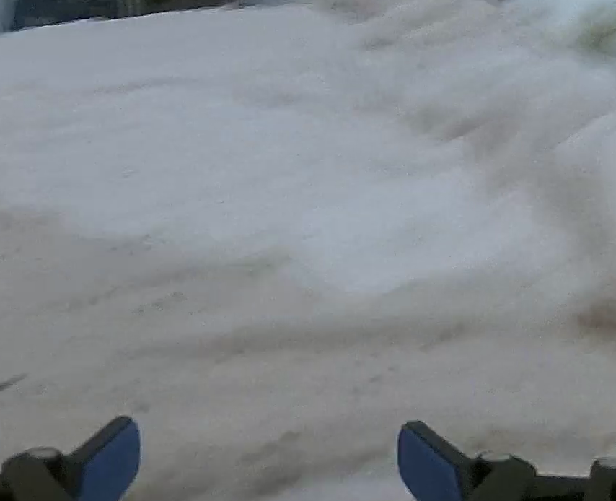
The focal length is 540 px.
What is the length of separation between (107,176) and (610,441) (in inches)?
16.72

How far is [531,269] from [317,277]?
158 millimetres

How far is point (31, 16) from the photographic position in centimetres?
175.2

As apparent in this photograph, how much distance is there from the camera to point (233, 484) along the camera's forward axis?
0.22 meters

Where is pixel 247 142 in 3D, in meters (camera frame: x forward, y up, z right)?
(0.511, 0.104, -0.057)

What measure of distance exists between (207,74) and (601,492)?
0.69m

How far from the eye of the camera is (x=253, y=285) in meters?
0.33

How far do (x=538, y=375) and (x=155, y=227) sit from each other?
0.28 meters

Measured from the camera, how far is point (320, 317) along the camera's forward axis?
31.1 centimetres

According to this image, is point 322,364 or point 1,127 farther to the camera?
point 1,127

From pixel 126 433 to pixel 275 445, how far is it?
5.40 inches

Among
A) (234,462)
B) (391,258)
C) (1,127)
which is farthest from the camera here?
(1,127)

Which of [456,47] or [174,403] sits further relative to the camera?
[456,47]

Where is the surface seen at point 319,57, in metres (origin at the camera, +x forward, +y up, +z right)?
(0.759, 0.285, 0.019)

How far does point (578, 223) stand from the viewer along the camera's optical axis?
1.358ft

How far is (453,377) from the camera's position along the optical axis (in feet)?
0.92

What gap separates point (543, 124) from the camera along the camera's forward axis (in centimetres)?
49.1

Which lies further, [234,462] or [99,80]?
[99,80]

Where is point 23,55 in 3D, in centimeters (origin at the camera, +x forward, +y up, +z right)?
(80.9, 35.6, -48.7)

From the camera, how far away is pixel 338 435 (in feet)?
0.81

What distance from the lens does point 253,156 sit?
48.5cm

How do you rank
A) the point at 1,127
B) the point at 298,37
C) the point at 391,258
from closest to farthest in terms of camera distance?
1. the point at 391,258
2. the point at 1,127
3. the point at 298,37

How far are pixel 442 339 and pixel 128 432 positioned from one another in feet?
0.74
